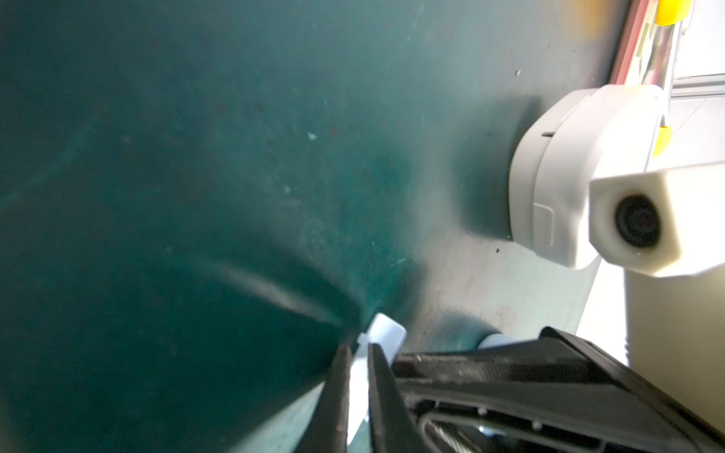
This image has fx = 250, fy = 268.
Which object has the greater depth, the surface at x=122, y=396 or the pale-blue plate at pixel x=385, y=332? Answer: I'd go with the pale-blue plate at pixel x=385, y=332.
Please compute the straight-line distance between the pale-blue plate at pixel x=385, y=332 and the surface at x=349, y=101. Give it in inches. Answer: 3.0 inches or so.
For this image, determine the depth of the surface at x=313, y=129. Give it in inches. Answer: Around 2.5 inches.
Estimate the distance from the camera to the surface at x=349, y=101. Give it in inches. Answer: Approximately 2.7 inches.
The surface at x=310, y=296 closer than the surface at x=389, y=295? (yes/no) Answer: Yes
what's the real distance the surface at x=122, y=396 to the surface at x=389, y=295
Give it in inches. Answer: About 3.0 inches apart.
